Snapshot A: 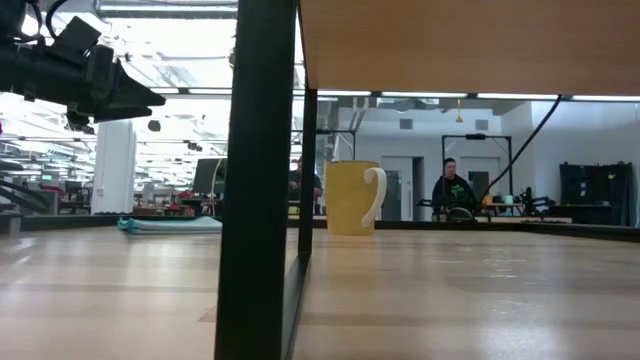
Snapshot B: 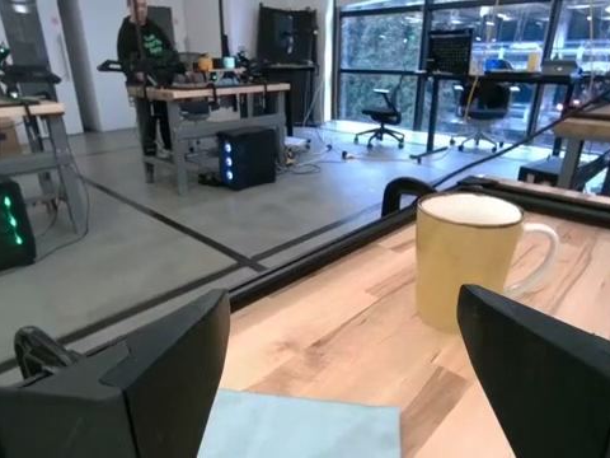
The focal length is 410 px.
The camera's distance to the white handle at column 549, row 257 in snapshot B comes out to 0.39 m.
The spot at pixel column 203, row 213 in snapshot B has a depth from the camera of 3.08 m.
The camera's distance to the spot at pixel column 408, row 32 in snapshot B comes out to 4.88 m.
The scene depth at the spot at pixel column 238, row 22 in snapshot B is 4.99 m.
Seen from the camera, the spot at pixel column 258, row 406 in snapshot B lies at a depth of 0.31 m.
